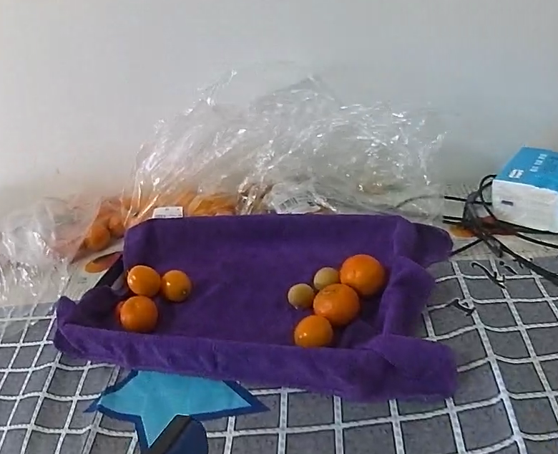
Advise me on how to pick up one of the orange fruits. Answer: Grip it gently around its sides so that the soft fruit isn't squashed or bruised.
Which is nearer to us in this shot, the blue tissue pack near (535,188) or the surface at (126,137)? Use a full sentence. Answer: Looking at the blue tissue pack near (535,188) and the surface at (126,137), the camera sits closer to the blue tissue pack near (535,188).
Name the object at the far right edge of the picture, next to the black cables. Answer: It is a blue and white packet that looks like a pack of tissues.
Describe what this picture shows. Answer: Orange citrus fruits and two small tan round fruits sit in a tray-like shape lined with purple cloth, on a grey checked cloth with clear plastic bags behind.
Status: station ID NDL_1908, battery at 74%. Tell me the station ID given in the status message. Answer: The station ID is NDL_1908.
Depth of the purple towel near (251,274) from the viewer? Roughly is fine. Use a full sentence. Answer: In this image, the depth of the purple towel near (251,274) is roughly 0.48 meters.
